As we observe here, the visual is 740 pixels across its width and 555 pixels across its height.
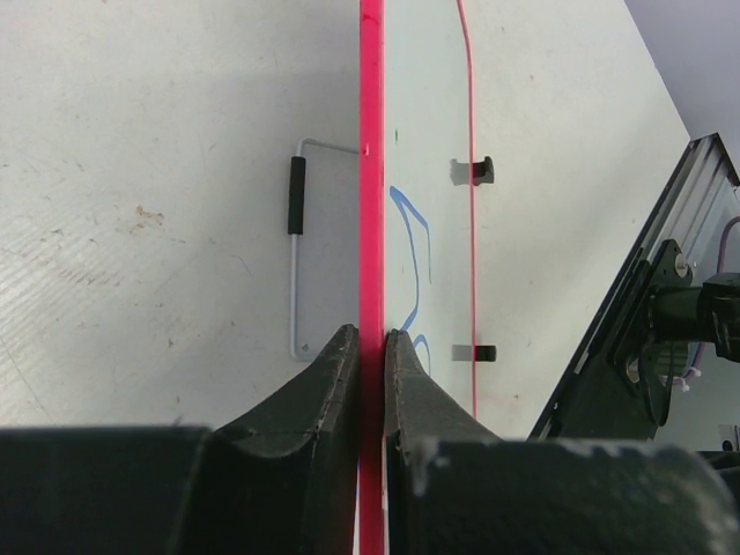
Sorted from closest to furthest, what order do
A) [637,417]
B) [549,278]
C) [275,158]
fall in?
[275,158], [549,278], [637,417]

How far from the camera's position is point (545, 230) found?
481 millimetres

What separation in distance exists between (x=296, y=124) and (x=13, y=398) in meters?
0.230

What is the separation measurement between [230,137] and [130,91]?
0.060 meters

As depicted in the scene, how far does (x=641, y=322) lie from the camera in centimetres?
54.7

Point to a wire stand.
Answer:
(295,248)

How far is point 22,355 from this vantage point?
0.259 metres

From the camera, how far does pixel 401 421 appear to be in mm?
80

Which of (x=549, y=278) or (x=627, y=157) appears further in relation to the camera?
(x=627, y=157)

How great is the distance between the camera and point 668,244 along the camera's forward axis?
0.589m

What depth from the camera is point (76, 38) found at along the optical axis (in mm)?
282

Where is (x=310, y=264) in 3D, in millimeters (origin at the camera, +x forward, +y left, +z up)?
(347, 40, 9)

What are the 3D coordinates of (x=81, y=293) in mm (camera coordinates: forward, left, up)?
(275, 155, -8)

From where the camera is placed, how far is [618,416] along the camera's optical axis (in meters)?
0.519

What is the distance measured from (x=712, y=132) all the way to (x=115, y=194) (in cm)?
75.5

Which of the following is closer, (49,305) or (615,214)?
(49,305)

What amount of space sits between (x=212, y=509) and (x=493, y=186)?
43.9 centimetres

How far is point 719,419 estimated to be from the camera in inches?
25.33
